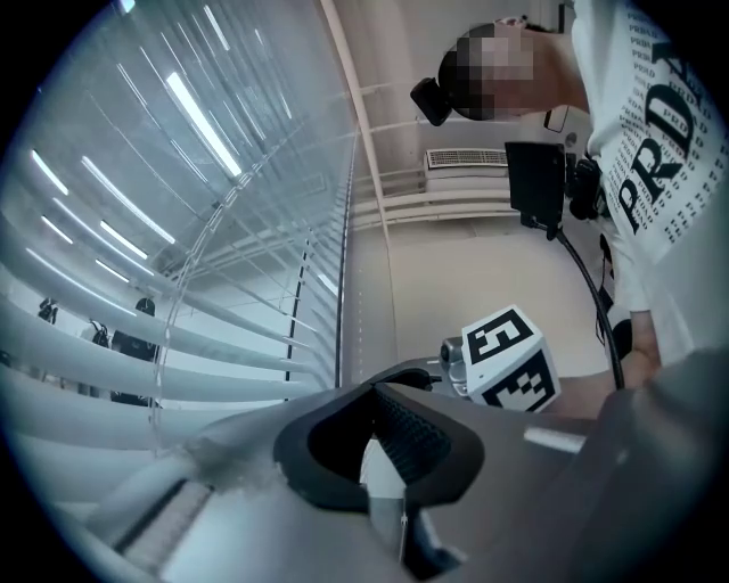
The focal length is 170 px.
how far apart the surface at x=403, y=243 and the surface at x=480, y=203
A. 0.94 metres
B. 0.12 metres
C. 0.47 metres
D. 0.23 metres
A
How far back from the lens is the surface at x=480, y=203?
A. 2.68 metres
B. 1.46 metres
B
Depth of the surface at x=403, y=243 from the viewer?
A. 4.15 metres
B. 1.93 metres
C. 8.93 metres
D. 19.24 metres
B
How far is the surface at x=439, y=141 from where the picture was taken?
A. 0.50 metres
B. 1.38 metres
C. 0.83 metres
B
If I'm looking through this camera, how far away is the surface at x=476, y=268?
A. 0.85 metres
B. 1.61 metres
B
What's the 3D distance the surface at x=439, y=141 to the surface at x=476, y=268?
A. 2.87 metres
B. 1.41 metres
B
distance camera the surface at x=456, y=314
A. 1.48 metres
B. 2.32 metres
A
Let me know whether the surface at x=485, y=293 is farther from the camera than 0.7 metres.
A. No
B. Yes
B
